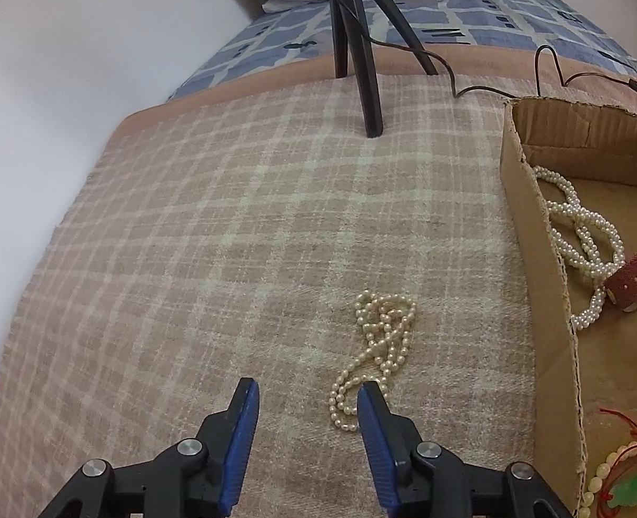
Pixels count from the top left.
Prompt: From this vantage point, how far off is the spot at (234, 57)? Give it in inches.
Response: 24.8 in.

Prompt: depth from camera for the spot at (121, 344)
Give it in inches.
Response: 8.8 in.

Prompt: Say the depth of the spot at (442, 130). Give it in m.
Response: 0.247 m.

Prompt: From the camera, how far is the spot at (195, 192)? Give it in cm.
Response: 30.0 cm.

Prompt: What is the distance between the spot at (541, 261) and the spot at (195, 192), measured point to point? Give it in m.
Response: 0.292 m.

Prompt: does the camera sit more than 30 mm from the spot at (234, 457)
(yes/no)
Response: Yes.

